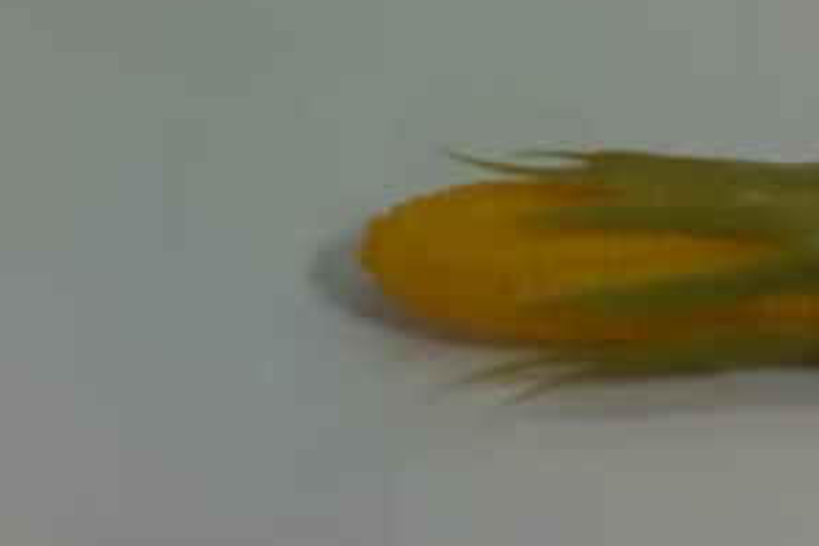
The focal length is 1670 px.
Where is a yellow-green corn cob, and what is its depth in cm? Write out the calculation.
Position in the image: (619, 263)
Edges: (789, 165), (793, 361)
Size in pixels = sqrt((793 - 789)^2 + (361 - 165)^2) = 196 px
Actual size ≈ 3.9 cm
Distance = focal length * actual size / size in pixels = 1670 * 3.9 / 196 = 33.2 cm
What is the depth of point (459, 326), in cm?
35.3
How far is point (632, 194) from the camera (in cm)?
33.3
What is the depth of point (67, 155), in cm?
38.9
